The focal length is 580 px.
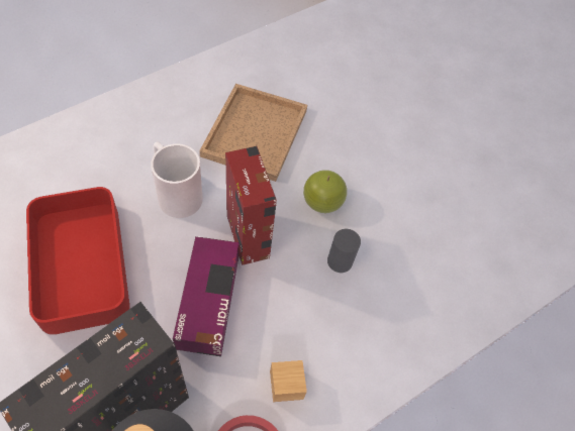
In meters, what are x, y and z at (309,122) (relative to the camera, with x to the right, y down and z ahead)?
(0.038, -0.161, 1.005)

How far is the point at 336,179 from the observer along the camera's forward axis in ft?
2.867

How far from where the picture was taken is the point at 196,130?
3.207 ft

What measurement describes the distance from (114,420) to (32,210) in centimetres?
38.0

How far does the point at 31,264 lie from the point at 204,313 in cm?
25.5

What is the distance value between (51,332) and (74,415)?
0.915 ft

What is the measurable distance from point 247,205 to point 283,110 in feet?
1.131

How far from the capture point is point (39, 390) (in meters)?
0.529

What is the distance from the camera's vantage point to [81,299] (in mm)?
801

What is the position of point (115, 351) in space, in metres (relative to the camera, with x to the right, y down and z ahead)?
(-0.168, 0.133, 0.554)

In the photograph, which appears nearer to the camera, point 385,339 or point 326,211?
point 385,339

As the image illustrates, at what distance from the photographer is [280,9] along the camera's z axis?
2.219 m

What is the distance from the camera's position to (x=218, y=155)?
93.3 cm

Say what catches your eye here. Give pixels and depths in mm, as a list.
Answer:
- box [250, 204]: 716 mm
- tray [255, 127]: 987 mm

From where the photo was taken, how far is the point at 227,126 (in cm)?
98.3

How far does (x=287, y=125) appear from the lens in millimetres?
994
